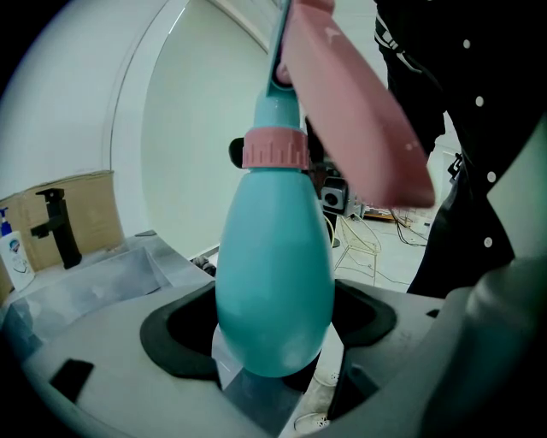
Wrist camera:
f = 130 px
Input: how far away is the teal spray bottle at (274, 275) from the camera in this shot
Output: 2.3 inches
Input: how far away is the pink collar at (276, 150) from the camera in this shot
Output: 2.5 inches
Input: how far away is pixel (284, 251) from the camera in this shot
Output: 2.4 inches
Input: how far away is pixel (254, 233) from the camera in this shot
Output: 2.5 inches
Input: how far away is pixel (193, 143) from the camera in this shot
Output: 23.5 inches
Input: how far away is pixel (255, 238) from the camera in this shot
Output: 2.4 inches
